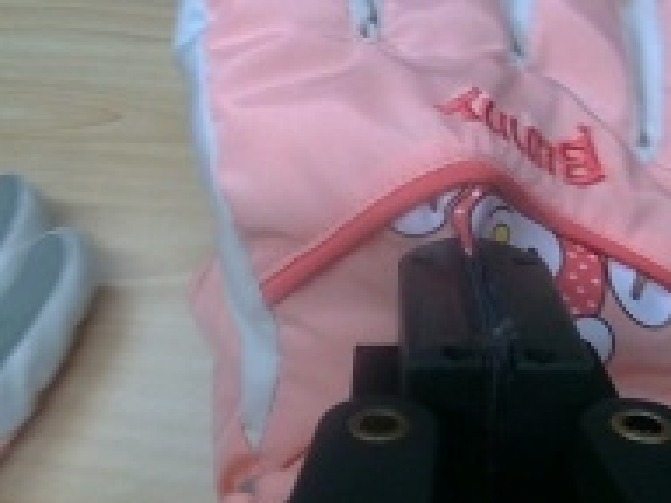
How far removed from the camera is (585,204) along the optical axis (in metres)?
0.13

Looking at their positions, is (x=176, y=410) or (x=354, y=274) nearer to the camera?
(x=354, y=274)

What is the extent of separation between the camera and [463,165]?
0.12m

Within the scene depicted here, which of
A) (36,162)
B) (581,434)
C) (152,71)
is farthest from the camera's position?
(152,71)

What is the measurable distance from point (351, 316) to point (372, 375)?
0.121 feet

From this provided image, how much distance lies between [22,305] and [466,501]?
7.68 inches

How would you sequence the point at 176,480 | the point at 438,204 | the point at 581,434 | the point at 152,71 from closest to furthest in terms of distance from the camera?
the point at 581,434 → the point at 438,204 → the point at 176,480 → the point at 152,71

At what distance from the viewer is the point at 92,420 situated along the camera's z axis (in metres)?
0.24

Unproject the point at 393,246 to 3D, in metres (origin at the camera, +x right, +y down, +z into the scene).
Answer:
(0.010, -0.001, 0.123)

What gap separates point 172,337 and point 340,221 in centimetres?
14.8

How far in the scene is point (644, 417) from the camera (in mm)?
72

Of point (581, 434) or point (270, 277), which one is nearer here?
point (581, 434)

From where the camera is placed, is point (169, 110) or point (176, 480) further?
point (169, 110)

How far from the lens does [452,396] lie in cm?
7.8

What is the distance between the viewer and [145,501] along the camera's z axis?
0.22m

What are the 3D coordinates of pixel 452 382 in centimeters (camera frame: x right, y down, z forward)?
(1.2, 1.4, 7.8)

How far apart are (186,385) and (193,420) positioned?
0.01 meters

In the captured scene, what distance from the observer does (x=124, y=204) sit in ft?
0.96

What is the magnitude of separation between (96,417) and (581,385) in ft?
0.65

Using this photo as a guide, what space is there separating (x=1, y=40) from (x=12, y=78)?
0.03 m

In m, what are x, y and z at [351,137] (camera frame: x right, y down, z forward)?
(0.003, -0.019, 0.126)

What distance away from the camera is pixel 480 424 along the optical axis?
0.258ft

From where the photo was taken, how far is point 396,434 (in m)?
0.07
